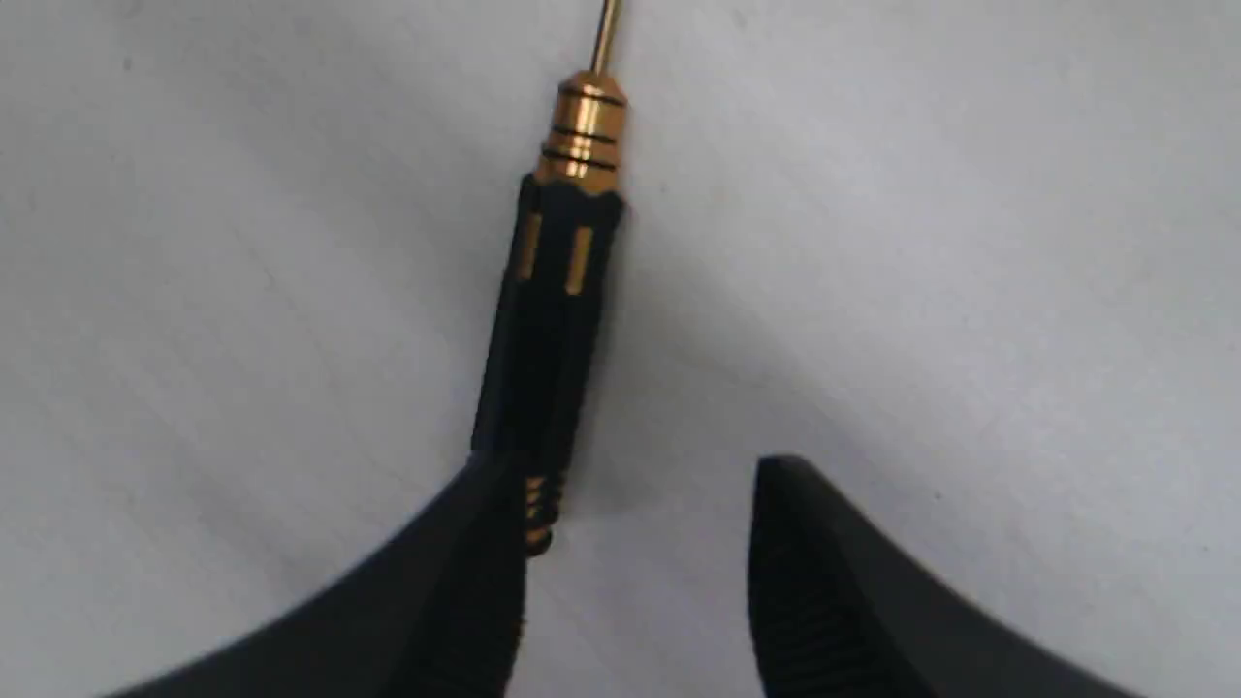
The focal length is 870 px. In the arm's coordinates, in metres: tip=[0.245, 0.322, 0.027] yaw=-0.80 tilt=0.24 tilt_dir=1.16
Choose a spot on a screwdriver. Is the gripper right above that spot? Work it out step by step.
Screwdriver: pixel (554, 310)
Where the gripper would land: (654, 433)
Offset right in the image ~ -0.017 m
Offset up in the image ~ 0.025 m
Image right, in the arm's axes = (cos(yaw), sin(yaw)) = (cos(-0.80), sin(-0.80)) = (0.697, -0.717)
Image up, in the arm's axes = (-sin(yaw), cos(yaw)) = (0.717, 0.697)
Move = offset right * image right + offset up * image up = -0.017 * (0.697, -0.717) + 0.025 * (0.717, 0.697) = (0.006, 0.030) m
New position = tip + move = (0.245, 0.322) + (0.006, 0.030) = (0.251, 0.352) m
Distance to move = sqrt(0.006**2 + 0.030**2) = 0.031 m
Lined up (within 0.02 m)? 0.031 >= 0.02, so no
